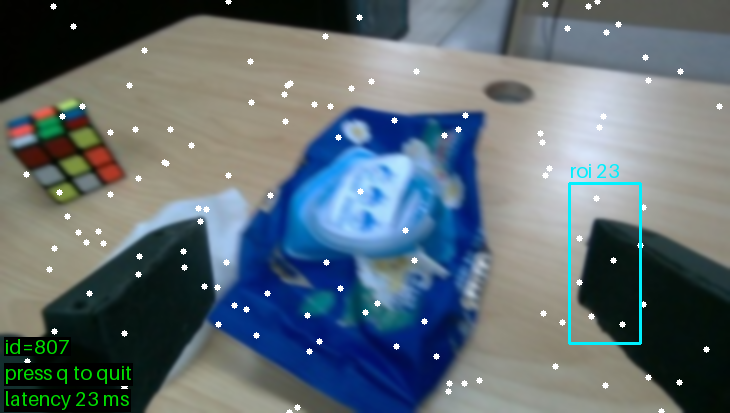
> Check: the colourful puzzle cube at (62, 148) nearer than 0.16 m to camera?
no
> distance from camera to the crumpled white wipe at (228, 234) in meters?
roughly 0.264 m
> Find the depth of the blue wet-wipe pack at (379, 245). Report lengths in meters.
roughly 0.209 m
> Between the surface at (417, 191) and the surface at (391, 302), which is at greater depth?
the surface at (417, 191)
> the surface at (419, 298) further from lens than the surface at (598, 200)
no
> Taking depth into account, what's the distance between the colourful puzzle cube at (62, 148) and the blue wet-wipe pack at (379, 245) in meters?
roughly 0.271 m
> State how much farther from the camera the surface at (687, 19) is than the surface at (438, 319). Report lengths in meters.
roughly 0.982 m
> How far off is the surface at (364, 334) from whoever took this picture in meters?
roughly 0.189 m
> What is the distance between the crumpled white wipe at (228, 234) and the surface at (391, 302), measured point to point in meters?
roughly 0.134 m
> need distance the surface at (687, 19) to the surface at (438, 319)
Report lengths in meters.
roughly 1.524 m
